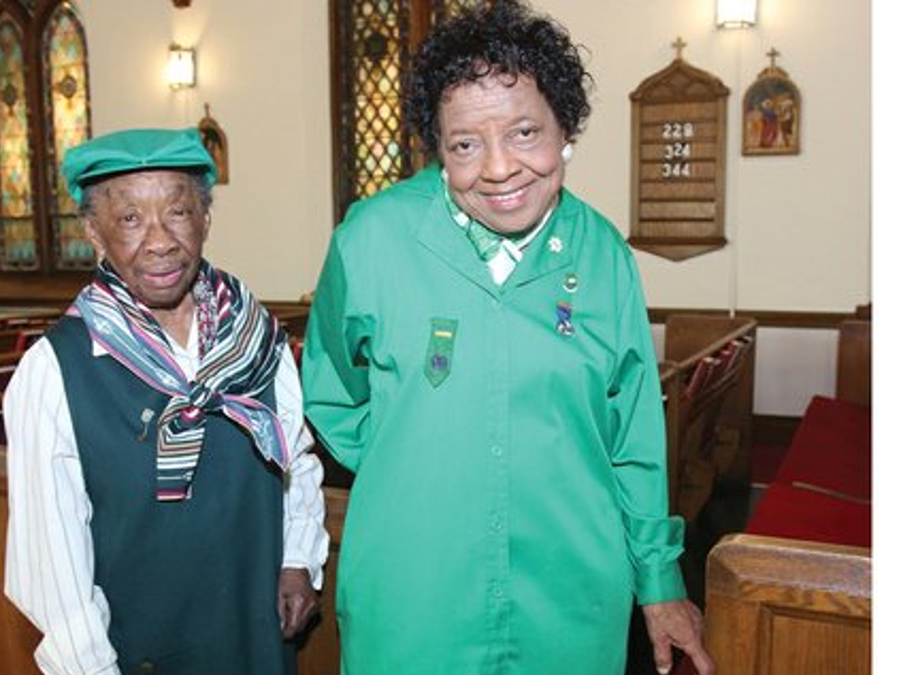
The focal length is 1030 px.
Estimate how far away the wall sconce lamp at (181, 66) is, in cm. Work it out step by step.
Edge pixels: (178, 44), (178, 89)
Physical size ≈ 38.2 cm
Size in pixels = 89 - 44 = 45 px
Distance = focal length × physical size / size in pixels = 1030 × 38.2 / 45 = 874.4 cm
